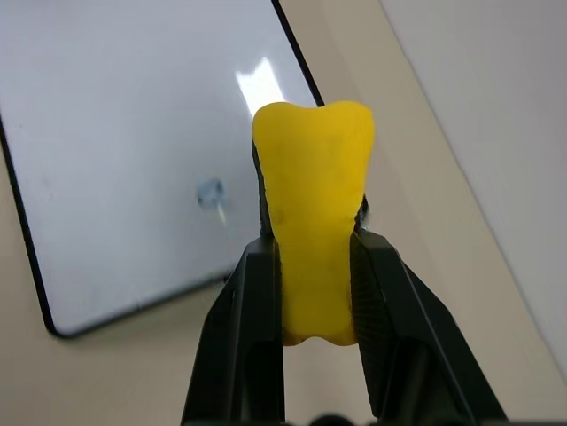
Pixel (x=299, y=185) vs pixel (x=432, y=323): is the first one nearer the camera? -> no
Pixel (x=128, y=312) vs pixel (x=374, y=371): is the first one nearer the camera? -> no
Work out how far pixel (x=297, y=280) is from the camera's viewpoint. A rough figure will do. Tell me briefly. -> I'd estimate 9 cm.
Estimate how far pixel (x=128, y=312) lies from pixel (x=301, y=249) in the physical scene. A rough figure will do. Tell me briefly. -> 17 cm
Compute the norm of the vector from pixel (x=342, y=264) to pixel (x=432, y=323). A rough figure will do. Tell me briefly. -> Just about 3 cm.
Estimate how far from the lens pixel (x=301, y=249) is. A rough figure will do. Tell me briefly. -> It's about 9 cm away.
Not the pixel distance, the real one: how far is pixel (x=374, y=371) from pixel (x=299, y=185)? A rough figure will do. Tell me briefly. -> ~5 cm
